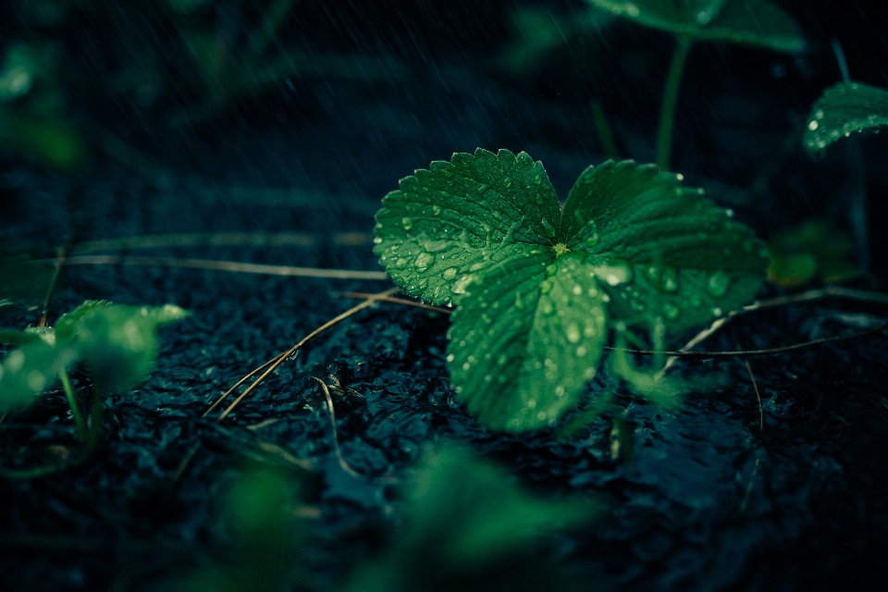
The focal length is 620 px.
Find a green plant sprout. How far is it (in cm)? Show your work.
Position in the image: (557, 270)
Endpoints: (390, 276), (765, 262)
Apparent size = sqrt((765 - 390)^2 + (276 - 262)^2) = 375 px
Physical size: about 7.3 cm
Distance from the camera = focal length * physical size / apparent size = 620 * 7.3 / 375 = 12.1 cm
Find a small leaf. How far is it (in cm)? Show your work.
Position in the image: (659, 246)
Endpoints: (571, 194), (750, 298)
Apparent size = sqrt((750 - 571)^2 + (298 - 194)^2) = 207 px
Physical size: about 4.0 cm
Distance from the camera = focal length * physical size / apparent size = 620 * 4.0 / 207 = 12.0 cm
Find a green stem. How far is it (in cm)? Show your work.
Position in the image: (671, 102)
Endpoints: (660, 169), (683, 35)
Apparent size = sqrt((683 - 660)^2 + (169 - 35)^2) = 136 px
Physical size: about 4.0 cm
Distance from the camera = focal length * physical size / apparent size = 620 * 4.0 / 136 = 18.2 cm
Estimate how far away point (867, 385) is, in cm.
13.6
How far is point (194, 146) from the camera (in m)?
0.249
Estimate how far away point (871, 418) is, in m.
0.126
